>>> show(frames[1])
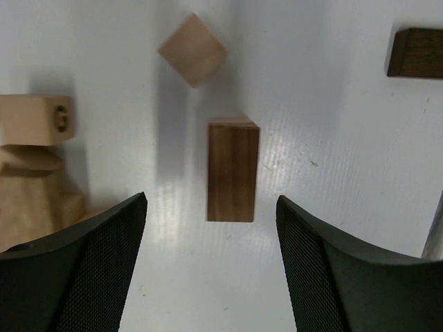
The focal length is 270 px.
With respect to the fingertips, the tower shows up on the left side of the frame.
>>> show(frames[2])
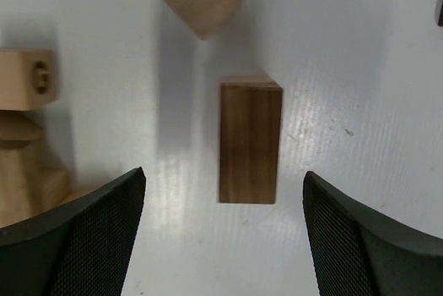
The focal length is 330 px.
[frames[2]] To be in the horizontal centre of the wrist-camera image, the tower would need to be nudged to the right.
